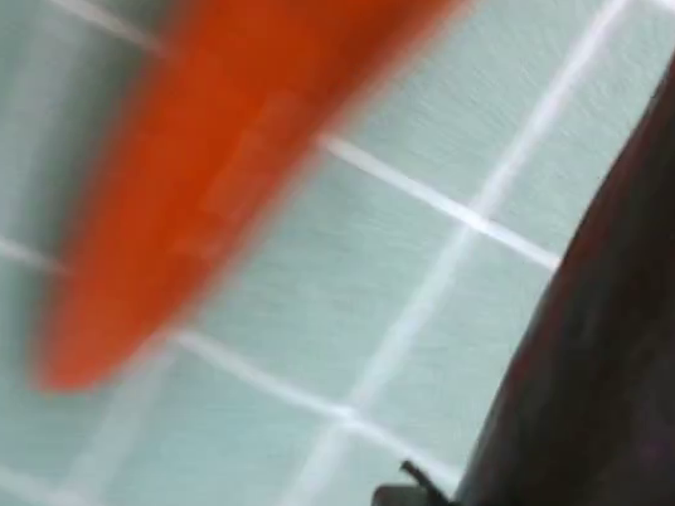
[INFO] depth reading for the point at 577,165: 0.21 m
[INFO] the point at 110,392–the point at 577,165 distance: 0.10 m
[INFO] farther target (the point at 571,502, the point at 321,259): the point at 321,259
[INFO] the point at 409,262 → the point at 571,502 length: 0.13 m
